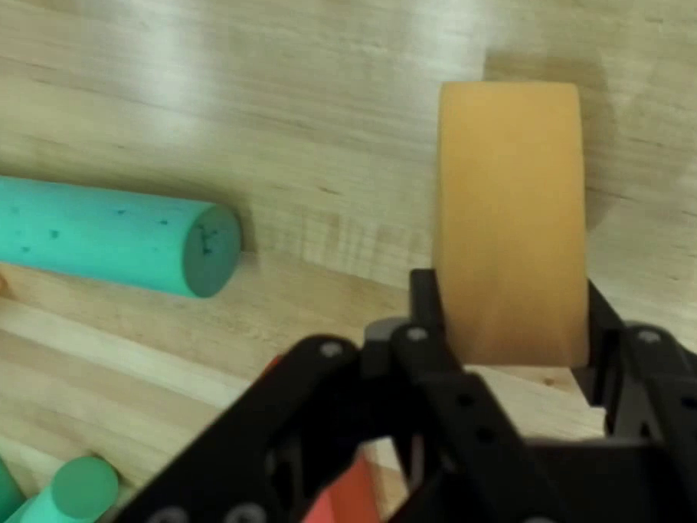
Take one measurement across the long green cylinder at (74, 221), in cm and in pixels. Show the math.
Actual span ≈ 3.7 cm
Opposite edges: (67, 274), (79, 185)
Span in pixels = √((79 − 67)² + (274 − 185)²) = 90 px
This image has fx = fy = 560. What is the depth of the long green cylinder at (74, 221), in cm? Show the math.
Depth = focal length × actual span ÷ span in pixels = 560 × 3.7 ÷ 90 = 23.0 cm
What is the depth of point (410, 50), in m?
0.18
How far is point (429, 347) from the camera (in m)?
0.12
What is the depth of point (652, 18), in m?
0.15
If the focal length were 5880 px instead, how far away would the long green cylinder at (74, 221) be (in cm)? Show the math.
Depth = focal length × actual span ÷ span in pixels = 5880 × 3.7 ÷ 90 = 241.7 cm
